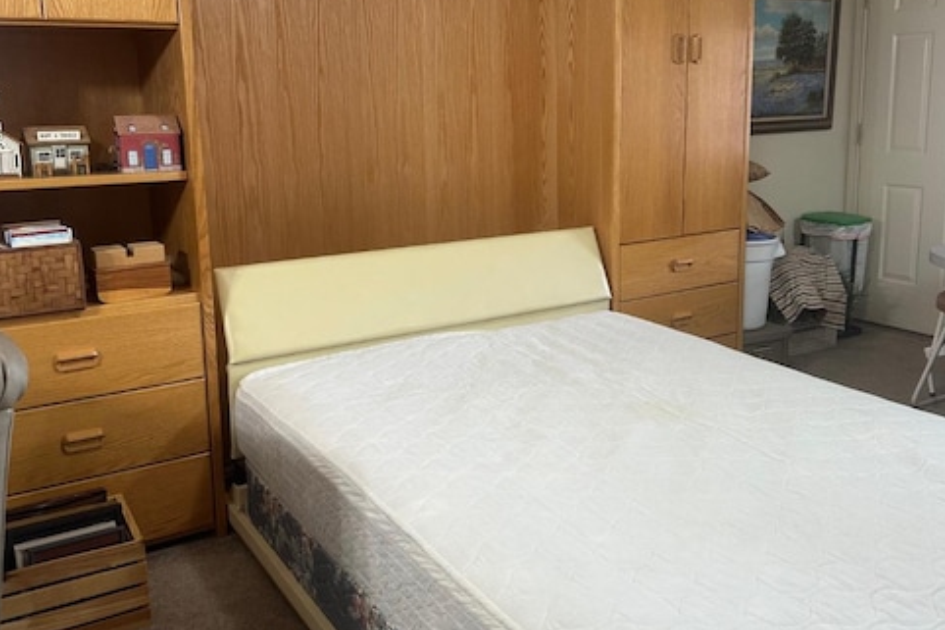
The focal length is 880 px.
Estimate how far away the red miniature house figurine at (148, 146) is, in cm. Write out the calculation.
Opposite edges: (114, 142), (182, 142)
Physical span ≈ 18.6 cm
Span in pixels = 182 − 114 = 68 px
Depth = focal length × physical span / span in pixels = 880 × 18.6 / 68 = 240.7 cm
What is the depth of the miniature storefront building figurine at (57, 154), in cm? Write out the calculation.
Opposite edges: (26, 151), (90, 151)
Physical span ≈ 17.1 cm
Span in pixels = 90 − 26 = 64 px
Depth = focal length × physical span / span in pixels = 880 × 17.1 / 64 = 235.1 cm
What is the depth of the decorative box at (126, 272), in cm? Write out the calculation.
Opposite edges: (94, 275), (171, 266)
Physical span ≈ 21.8 cm
Span in pixels = √((171 − 94)² + (275 − 266)²) = 78 px
Depth = focal length × physical span / span in pixels = 880 × 21.8 / 78 = 245.9 cm
